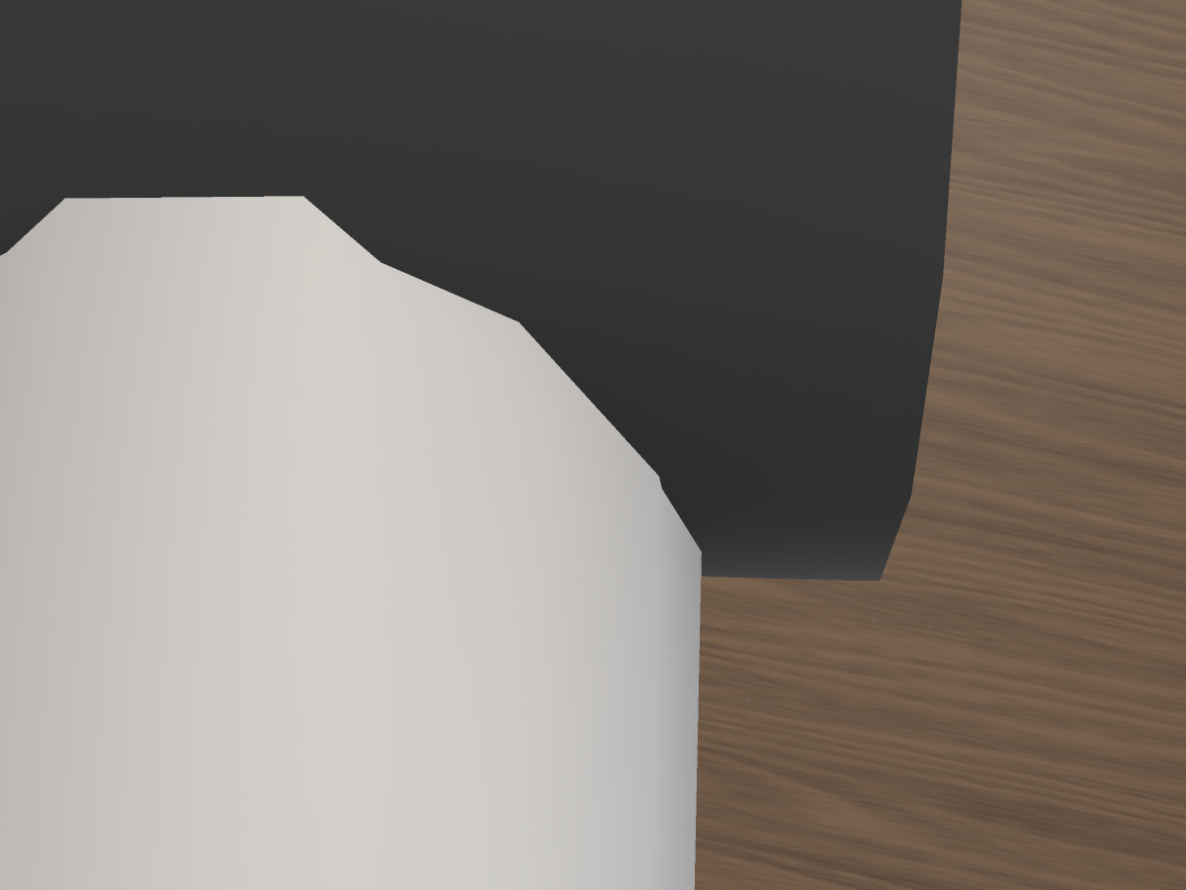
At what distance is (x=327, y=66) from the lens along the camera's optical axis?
0.654 feet

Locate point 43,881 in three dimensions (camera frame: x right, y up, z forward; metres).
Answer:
(-0.040, -0.032, 0.190)

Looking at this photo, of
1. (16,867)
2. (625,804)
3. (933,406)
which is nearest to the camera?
(16,867)

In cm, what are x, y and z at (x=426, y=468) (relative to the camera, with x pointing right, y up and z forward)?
(-1.3, -0.2, 20.2)

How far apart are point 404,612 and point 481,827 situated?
1.7cm

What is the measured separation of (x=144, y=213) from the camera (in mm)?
202

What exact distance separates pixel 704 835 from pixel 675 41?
1.157m

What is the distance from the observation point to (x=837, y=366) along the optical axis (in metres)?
0.211

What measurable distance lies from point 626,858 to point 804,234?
5.2cm

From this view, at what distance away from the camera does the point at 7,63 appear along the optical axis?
0.200m

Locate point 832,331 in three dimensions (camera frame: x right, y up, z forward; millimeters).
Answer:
(19, 9, 208)

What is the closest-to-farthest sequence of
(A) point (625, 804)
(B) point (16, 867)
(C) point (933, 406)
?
(B) point (16, 867)
(A) point (625, 804)
(C) point (933, 406)

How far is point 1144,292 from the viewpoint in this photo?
137.3 cm

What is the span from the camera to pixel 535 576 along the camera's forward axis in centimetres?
20.5

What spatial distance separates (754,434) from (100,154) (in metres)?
0.058

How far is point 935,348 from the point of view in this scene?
136.8 centimetres

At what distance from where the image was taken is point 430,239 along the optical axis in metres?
0.204

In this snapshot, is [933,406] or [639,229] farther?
[933,406]

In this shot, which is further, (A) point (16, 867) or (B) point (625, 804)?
(B) point (625, 804)

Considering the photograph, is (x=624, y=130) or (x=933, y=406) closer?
(x=624, y=130)

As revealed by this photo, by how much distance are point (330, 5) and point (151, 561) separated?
0.044m

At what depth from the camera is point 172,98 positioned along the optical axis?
20.0 centimetres

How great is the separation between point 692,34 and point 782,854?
1.161m
